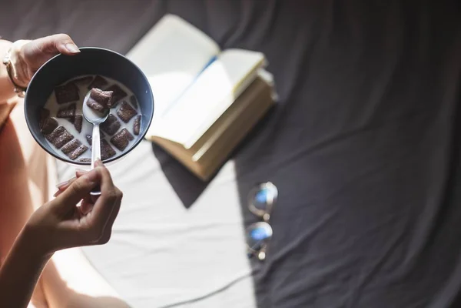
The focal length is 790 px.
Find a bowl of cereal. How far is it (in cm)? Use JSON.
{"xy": [67, 105], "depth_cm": 94.4}
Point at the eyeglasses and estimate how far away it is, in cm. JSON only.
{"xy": [263, 212], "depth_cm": 119.4}
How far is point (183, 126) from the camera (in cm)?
119.0
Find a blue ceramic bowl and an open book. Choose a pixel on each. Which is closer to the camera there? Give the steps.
Blue ceramic bowl: at (78, 68), depth ≈ 96.1 cm
Open book: at (193, 85), depth ≈ 122.4 cm
Compare the depths: 96.1 < 122.4
Answer: blue ceramic bowl
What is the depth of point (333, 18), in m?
1.319
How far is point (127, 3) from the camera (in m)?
1.337
